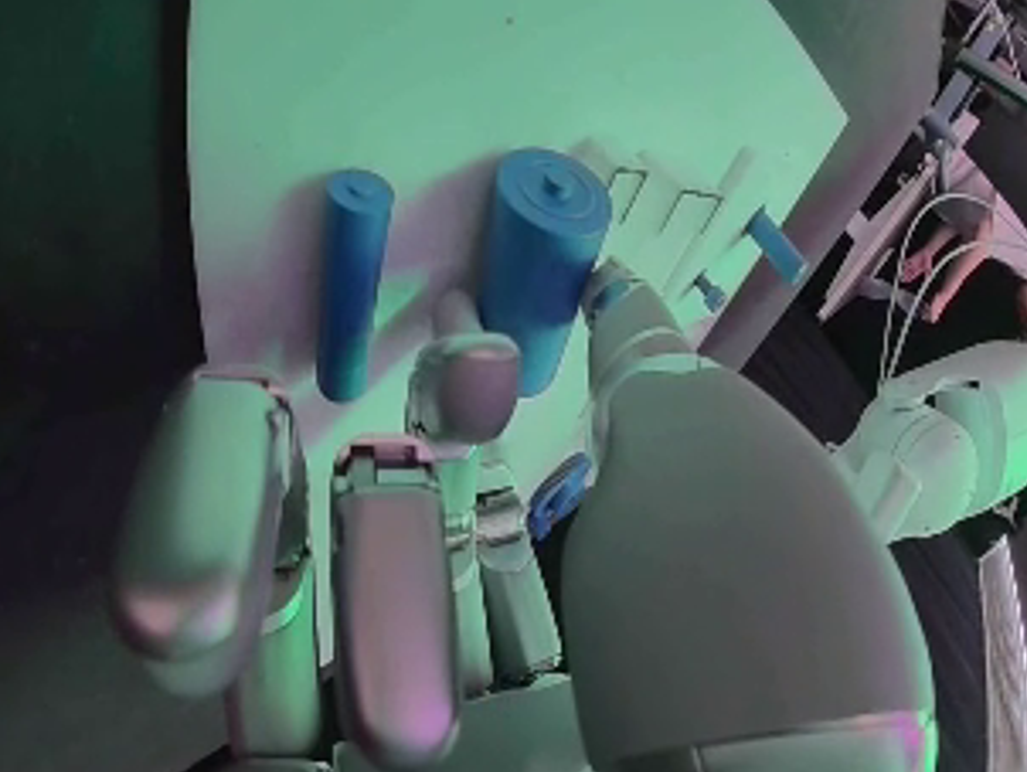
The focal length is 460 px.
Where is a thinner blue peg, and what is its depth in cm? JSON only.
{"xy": [358, 277], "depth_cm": 8.9}
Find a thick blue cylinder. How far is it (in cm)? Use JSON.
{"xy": [535, 266], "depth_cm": 11.2}
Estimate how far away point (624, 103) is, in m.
0.128
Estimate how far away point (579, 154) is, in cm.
13.2
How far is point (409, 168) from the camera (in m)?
0.097
